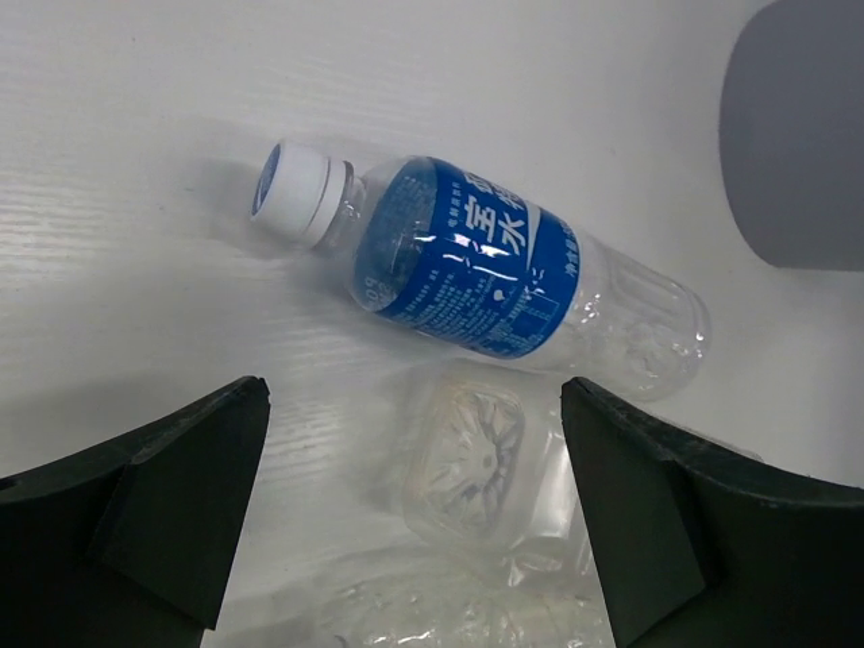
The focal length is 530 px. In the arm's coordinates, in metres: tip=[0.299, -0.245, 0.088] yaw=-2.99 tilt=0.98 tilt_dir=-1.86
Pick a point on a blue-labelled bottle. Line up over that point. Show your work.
Blue-labelled bottle: pixel (456, 259)
Spot straight below the gripper: (323, 367)
Offset right in the picture ≈ 0.023 m
Offset up in the picture ≈ 0.039 m
Picture right, in the arm's axes = (cos(yaw), sin(yaw)) = (cos(-2.99), sin(-2.99)) = (-0.989, -0.151)
Picture up, in the arm's axes = (-sin(yaw), cos(yaw)) = (0.151, -0.989)
Move = offset right · picture right + offset up · picture up = 0.023 · (-0.989, -0.151) + 0.039 · (0.151, -0.989) = (-0.017, -0.042) m
New position = tip + move = (0.299, -0.245) + (-0.017, -0.042) = (0.282, -0.287) m
Distance to move = √((-0.017)² + (-0.042)²) = 0.045 m
Lined up before moving (within 0.02 m)? 0.045 ≥ 0.02, so no
